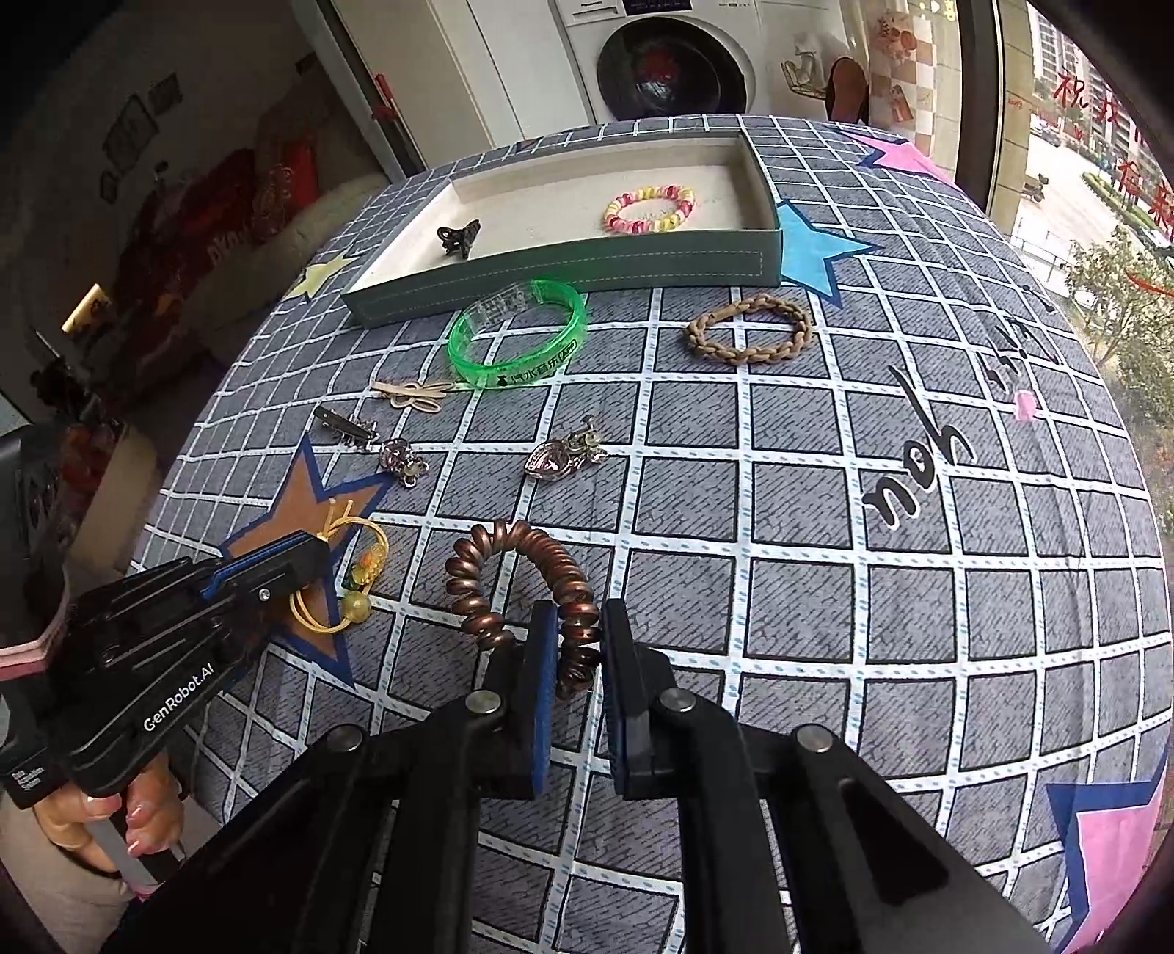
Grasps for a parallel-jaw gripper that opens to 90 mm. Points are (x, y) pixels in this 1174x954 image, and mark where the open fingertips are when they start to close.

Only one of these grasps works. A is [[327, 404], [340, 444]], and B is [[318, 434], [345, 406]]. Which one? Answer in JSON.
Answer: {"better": "B", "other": "slips"}

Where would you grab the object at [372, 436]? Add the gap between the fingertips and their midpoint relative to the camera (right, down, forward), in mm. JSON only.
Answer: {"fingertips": [[310, 455], [356, 392]], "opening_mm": 49, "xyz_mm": [-147, -48, 245]}

